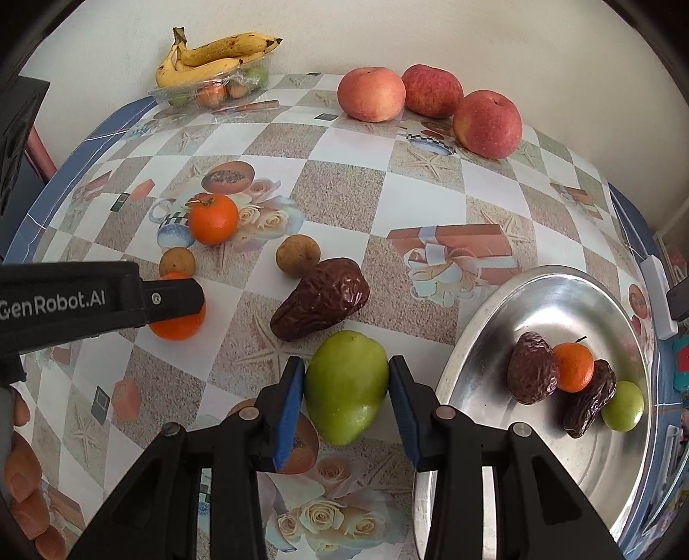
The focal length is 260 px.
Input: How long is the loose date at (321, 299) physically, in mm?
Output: I'd put the loose date at (321, 299) at 55 millimetres.
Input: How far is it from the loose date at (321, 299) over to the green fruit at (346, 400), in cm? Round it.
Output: Best guess: 5 centimetres.
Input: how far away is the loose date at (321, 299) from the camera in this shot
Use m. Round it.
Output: Depth: 0.13 metres.
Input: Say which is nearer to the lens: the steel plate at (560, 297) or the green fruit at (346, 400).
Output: The green fruit, I think.
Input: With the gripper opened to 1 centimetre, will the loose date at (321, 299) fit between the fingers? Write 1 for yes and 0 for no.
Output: 0
